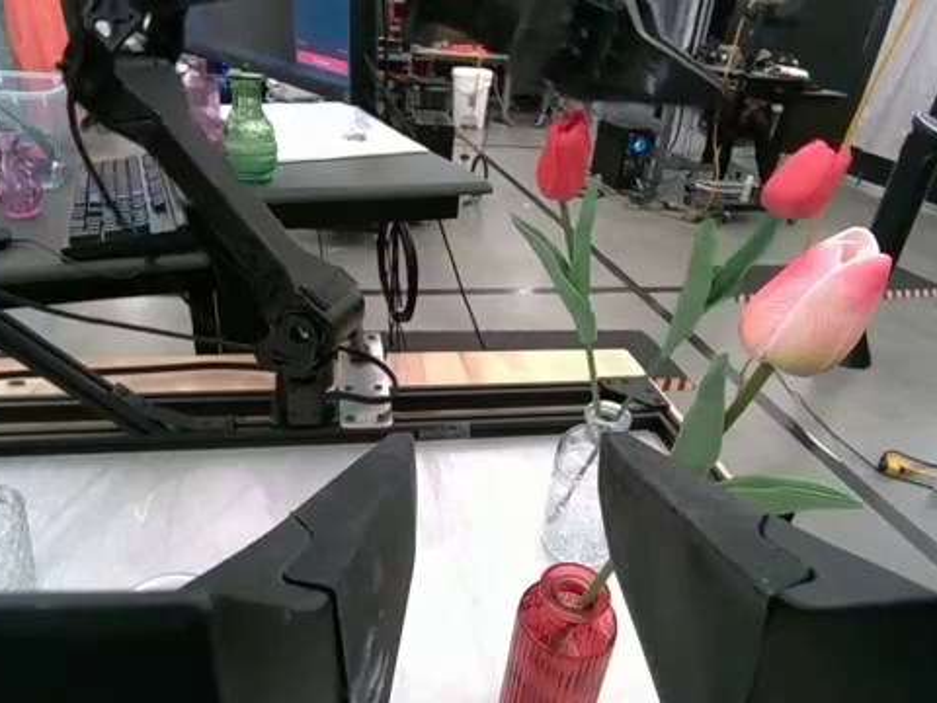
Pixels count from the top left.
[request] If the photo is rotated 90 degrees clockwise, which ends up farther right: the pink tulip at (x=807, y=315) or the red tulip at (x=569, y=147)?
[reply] The red tulip
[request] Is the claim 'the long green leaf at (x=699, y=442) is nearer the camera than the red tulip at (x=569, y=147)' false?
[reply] No
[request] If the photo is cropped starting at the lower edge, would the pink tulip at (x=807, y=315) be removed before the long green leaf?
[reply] No
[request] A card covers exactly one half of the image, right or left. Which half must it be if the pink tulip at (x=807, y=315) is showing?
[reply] Left
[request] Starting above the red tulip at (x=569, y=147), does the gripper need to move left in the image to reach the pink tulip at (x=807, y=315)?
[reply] No
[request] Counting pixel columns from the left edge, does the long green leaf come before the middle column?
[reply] No
